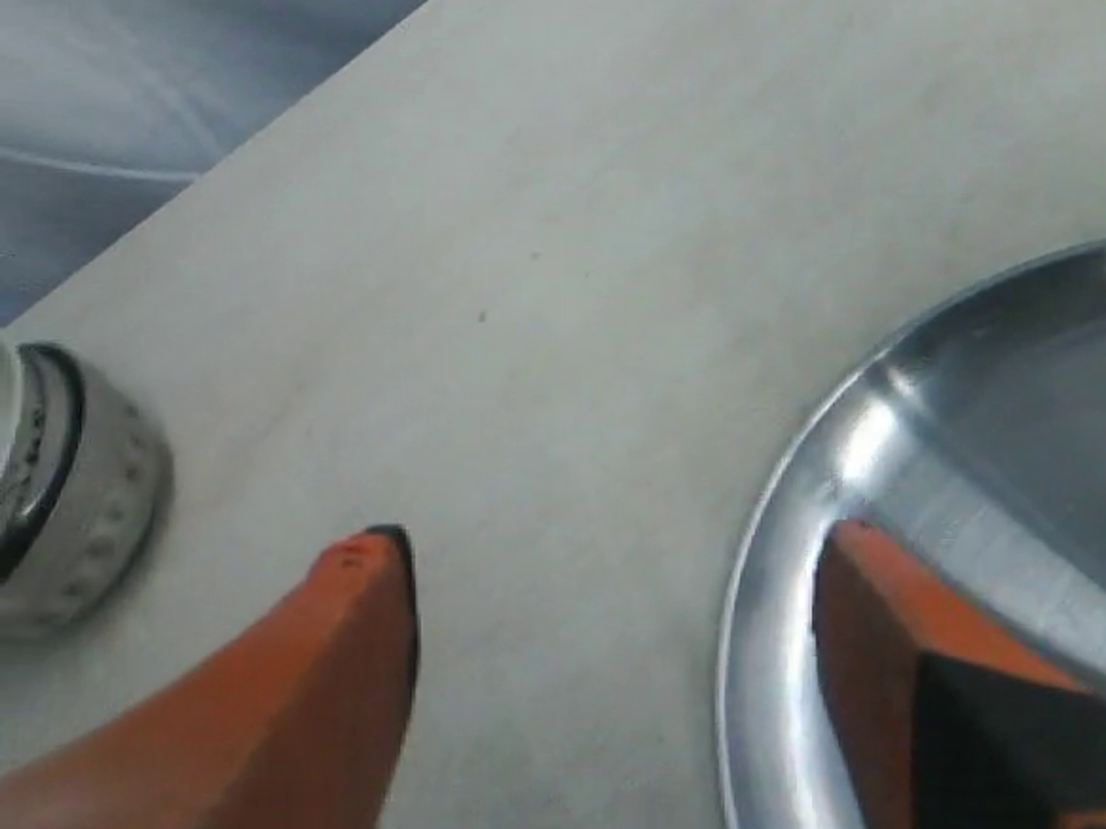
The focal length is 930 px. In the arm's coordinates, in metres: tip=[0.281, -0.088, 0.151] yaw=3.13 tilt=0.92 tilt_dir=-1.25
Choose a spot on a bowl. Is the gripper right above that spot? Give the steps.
Bowl: at (69, 488)
Where the gripper would land: (858, 730)
Error right in the image ≈ -0.279 m
Error up in the image ≈ 0.094 m
Image right, in the arm's axes = (cos(yaw), sin(yaw)) = (cos(3.13), sin(3.13)) = (-1.000, 0.012)
Image up, in the arm's axes = (-sin(yaw), cos(yaw)) = (-0.012, -1.000)
Move = error right × image right + error up × image up = -0.279 × (-1.000, 0.012) + 0.094 × (-0.012, -1.000) = (0.278, -0.097) m
Goal = tip + move = (0.281, -0.088) + (0.278, -0.097) = (0.559, -0.185) m
Distance to move = √(0.278² + (-0.097)²) = 0.294 m
Lined up (within 0.02 m)? 0.294 ≥ 0.02, so no
